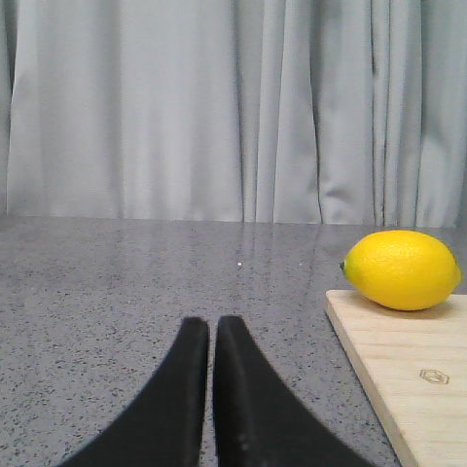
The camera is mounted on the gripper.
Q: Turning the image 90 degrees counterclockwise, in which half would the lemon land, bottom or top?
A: top
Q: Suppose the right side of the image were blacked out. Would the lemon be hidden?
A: yes
